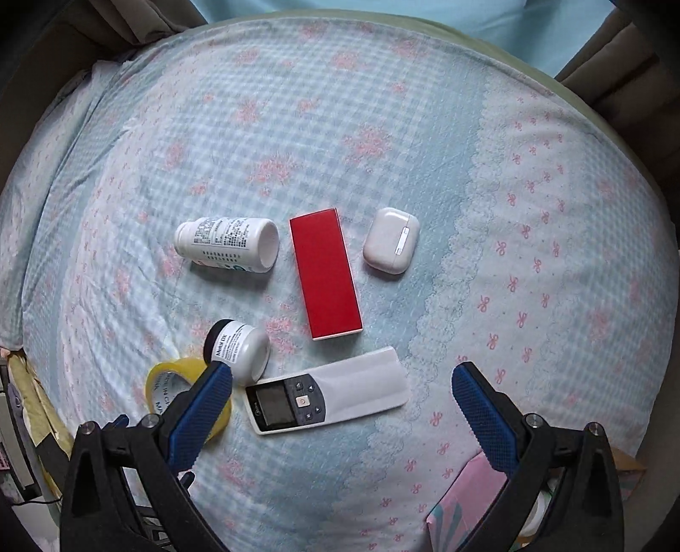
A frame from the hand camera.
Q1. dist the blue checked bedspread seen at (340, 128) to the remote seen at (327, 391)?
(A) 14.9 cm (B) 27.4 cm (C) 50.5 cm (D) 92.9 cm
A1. (B)

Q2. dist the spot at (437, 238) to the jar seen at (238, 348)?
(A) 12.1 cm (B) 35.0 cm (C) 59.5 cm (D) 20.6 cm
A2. (D)

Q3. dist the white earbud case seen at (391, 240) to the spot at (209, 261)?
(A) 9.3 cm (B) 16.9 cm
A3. (B)

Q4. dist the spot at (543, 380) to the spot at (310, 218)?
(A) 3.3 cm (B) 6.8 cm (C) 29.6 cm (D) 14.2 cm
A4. (C)

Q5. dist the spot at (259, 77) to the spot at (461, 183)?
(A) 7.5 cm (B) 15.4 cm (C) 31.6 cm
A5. (C)

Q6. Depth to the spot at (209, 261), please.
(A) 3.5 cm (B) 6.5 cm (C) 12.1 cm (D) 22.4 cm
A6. (D)

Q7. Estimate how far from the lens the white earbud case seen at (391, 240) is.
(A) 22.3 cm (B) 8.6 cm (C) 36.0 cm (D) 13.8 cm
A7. (A)

